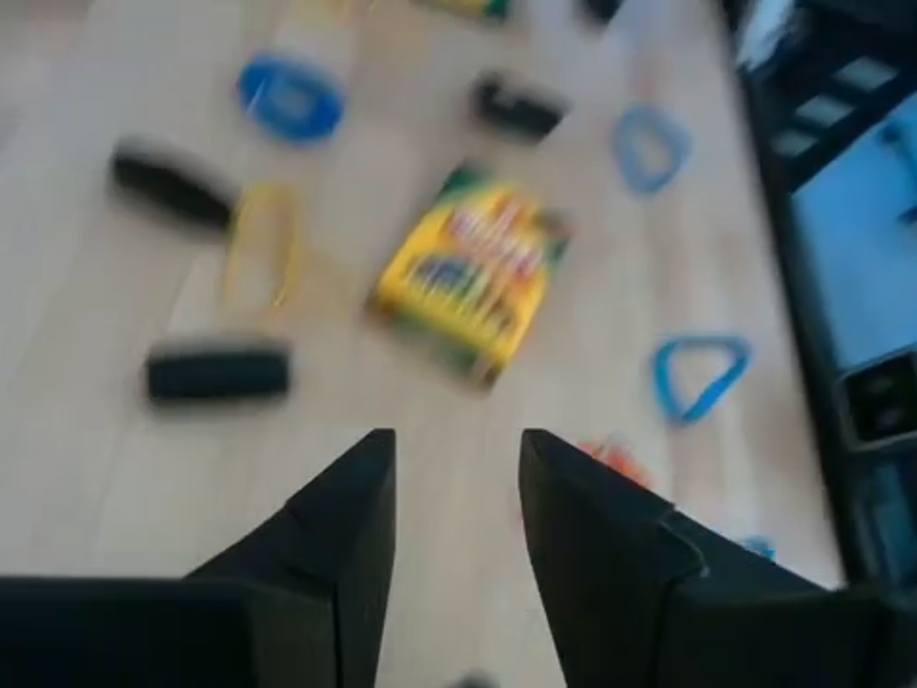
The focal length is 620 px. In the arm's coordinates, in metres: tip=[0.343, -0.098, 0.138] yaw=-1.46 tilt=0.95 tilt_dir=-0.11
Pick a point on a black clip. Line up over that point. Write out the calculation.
Black clip: pixel (220, 373)
Spot straight below the gripper: (317, 603)
Gap right in the image ≈ -0.047 m
Gap up in the image ≈ 0.075 m
Image right, in the arm's axes = (cos(yaw), sin(yaw)) = (cos(-1.46), sin(-1.46)) = (0.111, -0.994)
Image up, in the arm's axes = (-sin(yaw), cos(yaw)) = (0.994, 0.111)
Move = gap right × image right + gap up × image up = -0.047 × (0.111, -0.994) + 0.075 × (0.994, 0.111) = (0.069, 0.055) m
New position = tip + move = (0.343, -0.098) + (0.069, 0.055) = (0.412, -0.043) m
Length of the move = √(0.069² + 0.055²) = 0.088 m
Lined up to begin with (within 0.02 m)? 0.088 ≥ 0.02, so no
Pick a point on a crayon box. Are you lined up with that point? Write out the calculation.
Crayon box: pixel (472, 272)
Spot straight below the gripper: (317, 603)
Gap right in the image ≈ 0.060 m
Gap up in the image ≈ 0.149 m
Image right, in the arm's axes = (cos(yaw), sin(yaw)) = (cos(-1.46), sin(-1.46)) = (0.111, -0.994)
Image up, in the arm's axes = (-sin(yaw), cos(yaw)) = (0.994, 0.111)
Move = gap right × image right + gap up × image up = 0.060 × (0.111, -0.994) + 0.149 × (0.994, 0.111) = (0.155, -0.043) m
New position = tip + move = (0.343, -0.098) + (0.155, -0.043) = (0.498, -0.141) m
Length of the move = √(0.155² + (-0.043)²) = 0.161 m
Lined up (within 0.02 m)? 0.161 ≥ 0.02, so no
